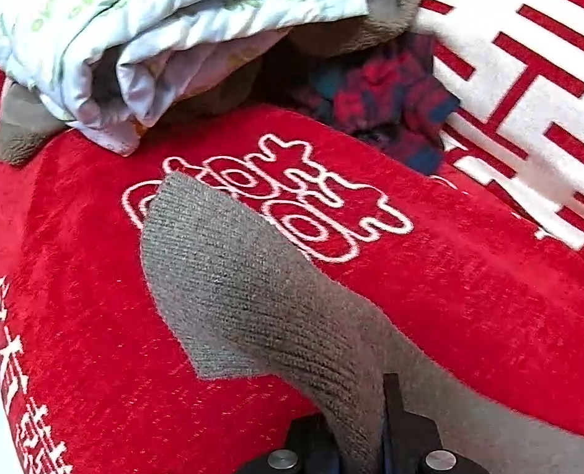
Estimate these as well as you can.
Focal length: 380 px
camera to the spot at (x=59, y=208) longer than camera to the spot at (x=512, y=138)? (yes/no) no
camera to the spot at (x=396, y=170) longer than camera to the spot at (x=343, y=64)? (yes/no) no
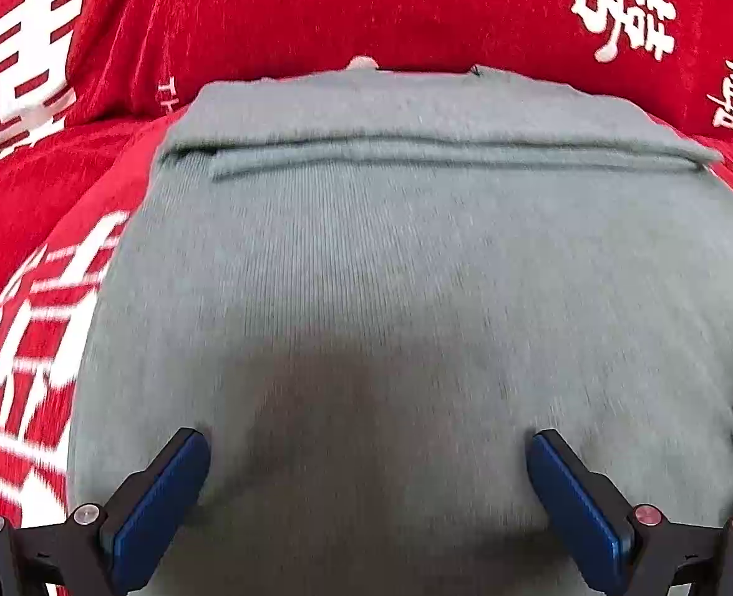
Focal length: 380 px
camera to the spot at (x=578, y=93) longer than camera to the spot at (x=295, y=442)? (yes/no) yes
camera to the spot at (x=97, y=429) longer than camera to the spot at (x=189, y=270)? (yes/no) no
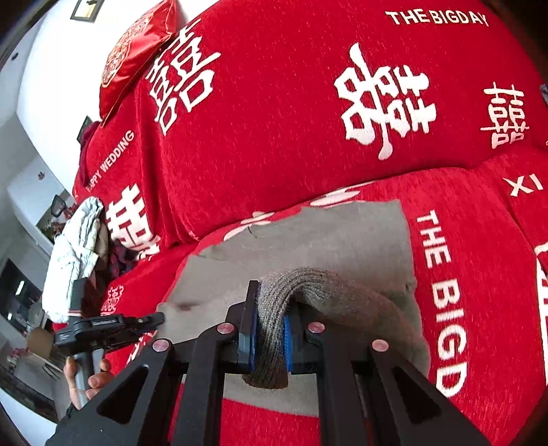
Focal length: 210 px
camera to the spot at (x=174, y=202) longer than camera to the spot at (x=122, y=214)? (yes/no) no
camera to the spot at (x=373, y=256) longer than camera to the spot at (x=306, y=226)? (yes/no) no
